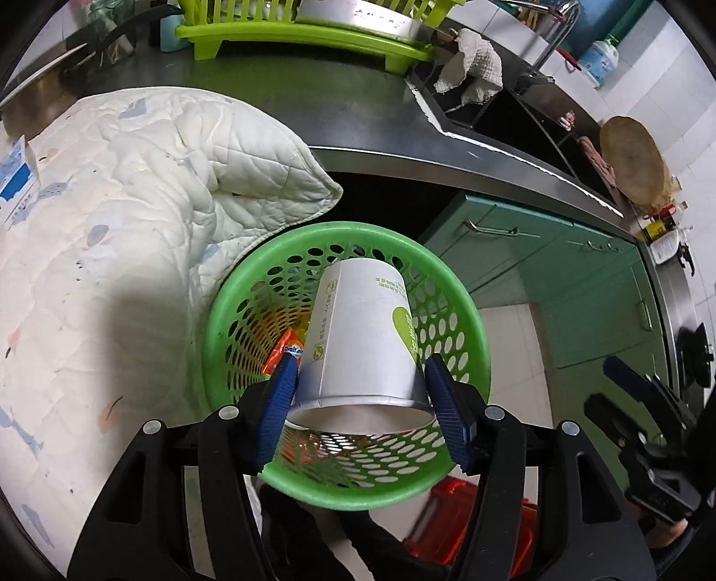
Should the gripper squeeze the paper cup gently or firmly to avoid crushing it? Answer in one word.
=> Gently
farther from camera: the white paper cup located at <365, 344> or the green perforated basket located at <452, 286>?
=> the green perforated basket
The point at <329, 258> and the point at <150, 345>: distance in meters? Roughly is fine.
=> 0.21 m
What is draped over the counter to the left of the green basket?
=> A white quilted cloth with a scattered pattern is draped there.
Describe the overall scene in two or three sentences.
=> This is a kitchen seen from above, with a dark countertop, a sink and green cabinets. A gripper holds a white paper cup over a green basket with holes in it. A quilted cloth covers the surface on the left, and a bright green rack stands at the back.
